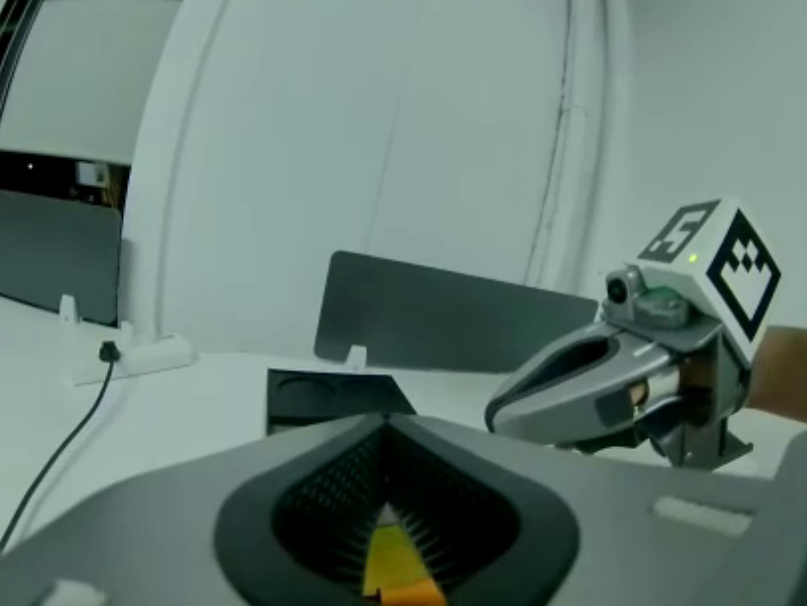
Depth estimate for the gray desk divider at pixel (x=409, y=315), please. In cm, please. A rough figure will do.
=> 65 cm
